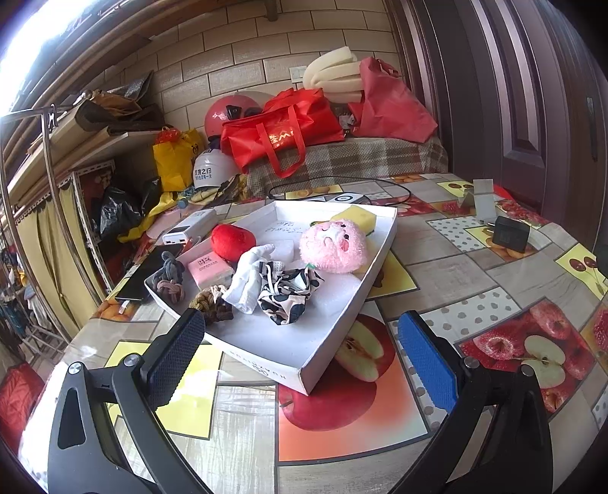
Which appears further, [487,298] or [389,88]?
[389,88]

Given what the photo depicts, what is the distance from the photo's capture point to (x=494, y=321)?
0.16 m

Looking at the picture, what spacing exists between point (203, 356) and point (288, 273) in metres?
0.12

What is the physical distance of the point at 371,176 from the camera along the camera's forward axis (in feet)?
2.46

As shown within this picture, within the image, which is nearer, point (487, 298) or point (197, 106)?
point (487, 298)

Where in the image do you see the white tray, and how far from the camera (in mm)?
(266, 342), 201 mm

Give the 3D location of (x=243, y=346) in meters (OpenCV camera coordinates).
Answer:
(-0.053, 0.090, 0.198)

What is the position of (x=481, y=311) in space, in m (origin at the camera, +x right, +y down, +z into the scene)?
(0.186, 0.064, 0.181)

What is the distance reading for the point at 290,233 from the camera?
1.323ft

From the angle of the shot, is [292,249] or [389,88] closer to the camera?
[292,249]

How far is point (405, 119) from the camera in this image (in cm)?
62.6

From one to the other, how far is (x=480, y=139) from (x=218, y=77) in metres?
1.17

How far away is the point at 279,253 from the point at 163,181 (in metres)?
0.79

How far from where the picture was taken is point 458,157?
67.8cm

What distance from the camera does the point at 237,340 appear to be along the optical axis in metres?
0.21

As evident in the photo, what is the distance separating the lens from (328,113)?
69.4 cm

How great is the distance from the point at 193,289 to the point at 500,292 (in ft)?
1.27

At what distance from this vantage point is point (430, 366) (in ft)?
0.23
